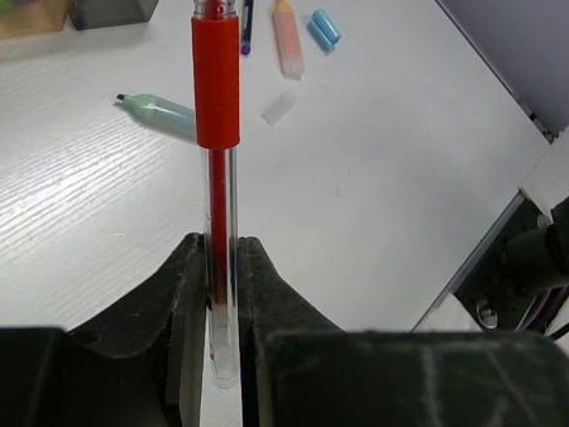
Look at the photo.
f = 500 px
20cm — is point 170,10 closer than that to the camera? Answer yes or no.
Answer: no
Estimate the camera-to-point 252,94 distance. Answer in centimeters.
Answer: 47.5cm, roughly.
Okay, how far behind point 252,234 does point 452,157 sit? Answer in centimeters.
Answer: Point 452,157 is 16.9cm farther back.
